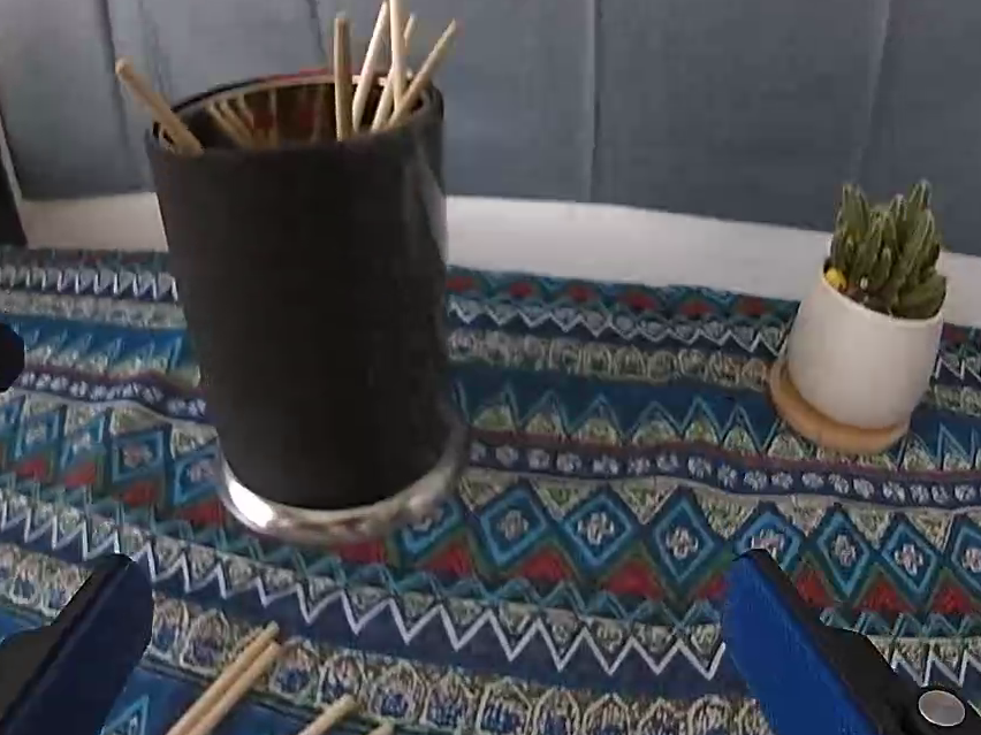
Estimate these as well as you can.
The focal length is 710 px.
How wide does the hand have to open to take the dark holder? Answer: 0.095 meters.
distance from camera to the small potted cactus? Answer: 0.273 meters.
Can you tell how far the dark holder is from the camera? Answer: 0.215 meters.
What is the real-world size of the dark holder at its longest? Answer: 0.195 meters.
